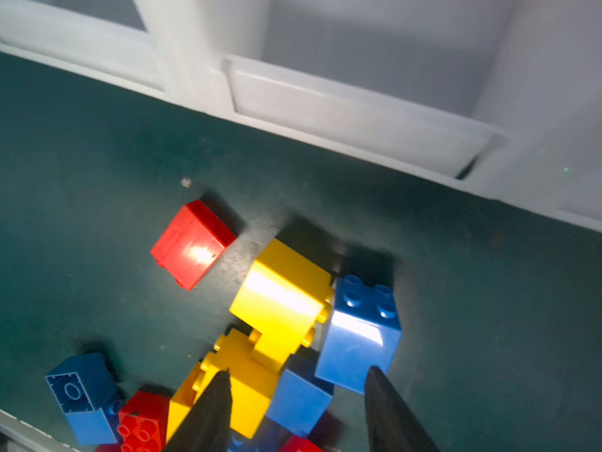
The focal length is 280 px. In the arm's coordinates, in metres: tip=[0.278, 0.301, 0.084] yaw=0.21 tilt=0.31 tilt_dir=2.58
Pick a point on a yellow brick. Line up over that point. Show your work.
Yellow brick: at (282, 297)
Where the gripper would land: (307, 318)
Offset right in the picture: about -0.012 m
Offset up in the picture: about 0.009 m
Picture right, in the arm's axes = (cos(yaw), sin(yaw)) = (cos(0.21), sin(0.21)) = (0.978, 0.208)
Picture up, in the arm's axes = (-sin(yaw), cos(yaw)) = (-0.208, 0.978)
Move = offset right * picture right + offset up * picture up = -0.012 * (0.978, 0.208) + 0.009 * (-0.208, 0.978) = (-0.014, 0.006) m
Goal = tip + move = (0.278, 0.301) + (-0.014, 0.006) = (0.264, 0.307) m
Distance to move = sqrt((-0.014)^2 + 0.006^2) = 0.015 m
Lined up already (within 0.02 m)? 0.015 < 0.02, so yes
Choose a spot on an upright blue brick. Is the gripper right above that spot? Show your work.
Upright blue brick: at (360, 336)
Where the gripper would land: (307, 318)
Offset right in the picture: about 0.024 m
Offset up in the picture: about -0.005 m
Picture right, in the arm's axes = (cos(yaw), sin(yaw)) = (cos(0.21), sin(0.21)) = (0.978, 0.208)
Picture up, in the arm's axes = (-sin(yaw), cos(yaw)) = (-0.208, 0.978)
Move = offset right * picture right + offset up * picture up = 0.024 * (0.978, 0.208) + (-0.005) * (-0.208, 0.978) = (0.025, 0.000) m
Goal = tip + move = (0.278, 0.301) + (0.025, 0.000) = (0.303, 0.301) m
Distance to move = sqrt(0.025^2 + 0.000^2) = 0.025 m
Lined up (within 0.02 m)? 0.025 >= 0.02, so no
